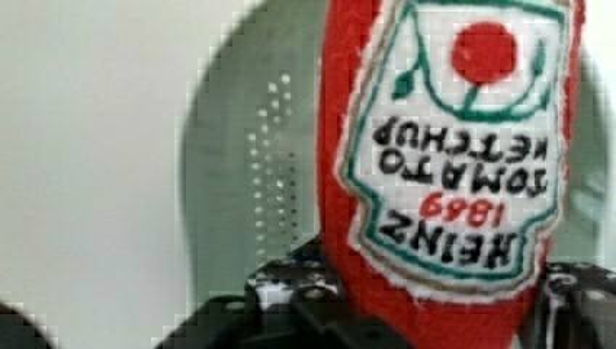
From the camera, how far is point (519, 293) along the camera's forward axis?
0.395 feet

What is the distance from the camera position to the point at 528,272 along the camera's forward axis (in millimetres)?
119

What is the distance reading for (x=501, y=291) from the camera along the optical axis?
11.9cm

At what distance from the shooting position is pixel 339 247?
122 millimetres

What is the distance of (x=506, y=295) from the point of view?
0.392 ft

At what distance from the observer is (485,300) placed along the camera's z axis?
0.119 m
